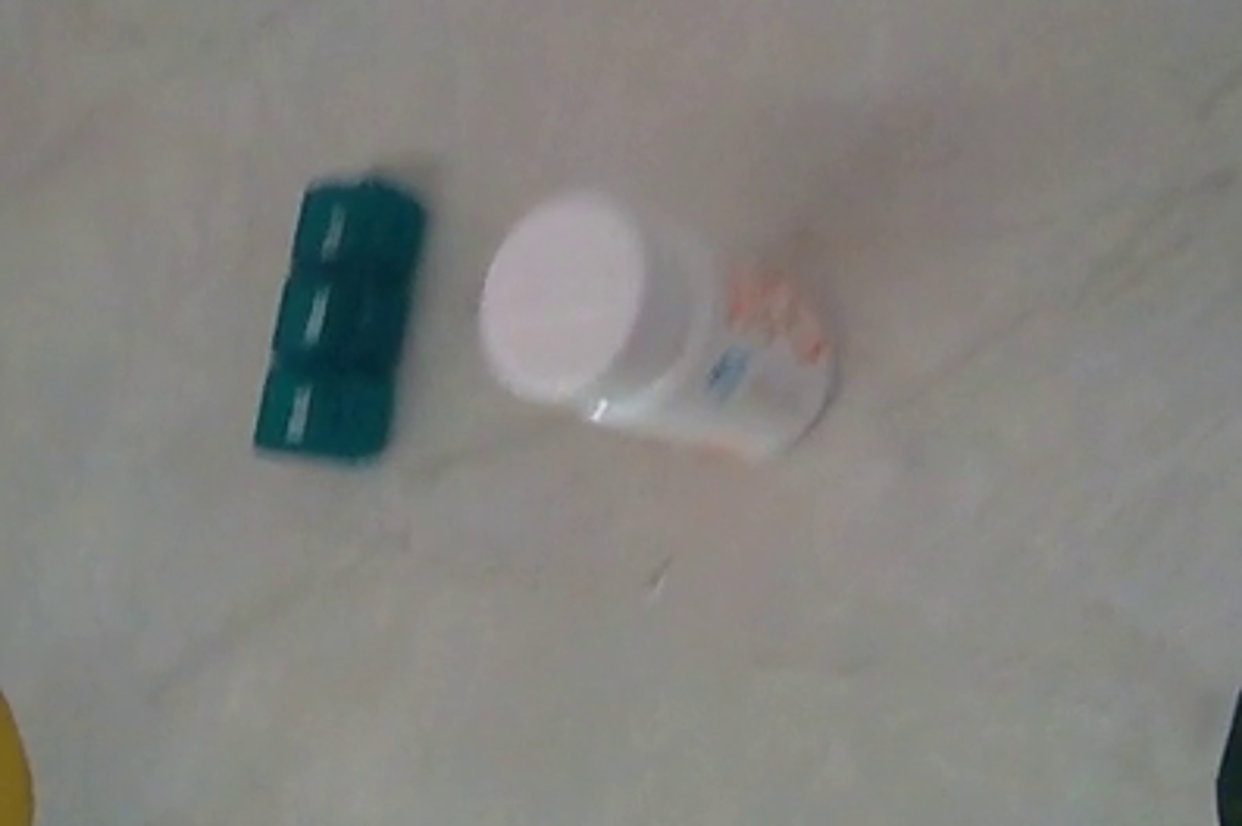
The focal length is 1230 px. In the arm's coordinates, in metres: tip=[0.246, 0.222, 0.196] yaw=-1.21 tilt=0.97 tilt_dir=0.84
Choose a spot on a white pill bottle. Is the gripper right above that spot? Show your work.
White pill bottle: pixel (614, 323)
Going straight down, the gripper lands at: (1155, 740)
Offset right in the image ≈ -0.068 m
Offset up in the image ≈ 0.076 m
Image right, in the arm's axes = (cos(yaw), sin(yaw)) = (cos(-1.21), sin(-1.21)) = (0.353, -0.936)
Image up, in the arm's axes = (-sin(yaw), cos(yaw)) = (0.936, 0.353)
Move = offset right * image right + offset up * image up = -0.068 * (0.353, -0.936) + 0.076 * (0.936, 0.353) = (0.047, 0.090) m
New position = tip + move = (0.246, 0.222) + (0.047, 0.090) = (0.293, 0.312) m
Length of the move = sqrt(0.047^2 + 0.090^2) = 0.102 m
Lined up (within 0.02 m)? 0.102 >= 0.02, so no
